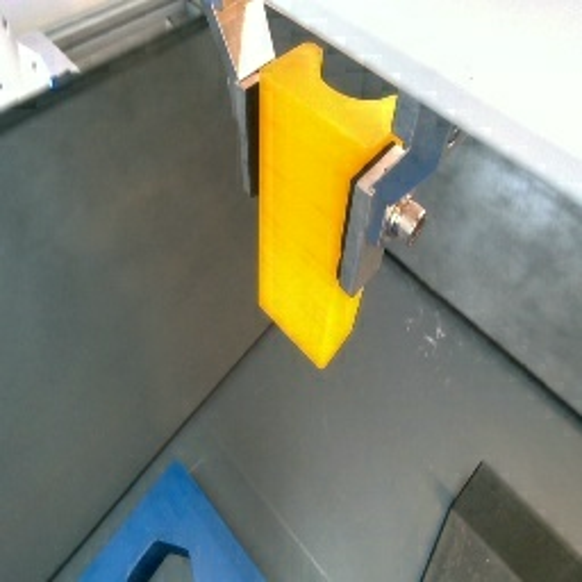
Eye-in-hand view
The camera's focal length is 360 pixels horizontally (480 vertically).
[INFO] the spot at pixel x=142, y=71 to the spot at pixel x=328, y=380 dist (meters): 0.261
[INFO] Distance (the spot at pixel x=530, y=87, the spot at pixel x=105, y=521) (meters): 0.329
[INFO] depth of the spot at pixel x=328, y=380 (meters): 0.351
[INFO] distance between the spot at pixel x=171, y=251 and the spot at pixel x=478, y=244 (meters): 0.316
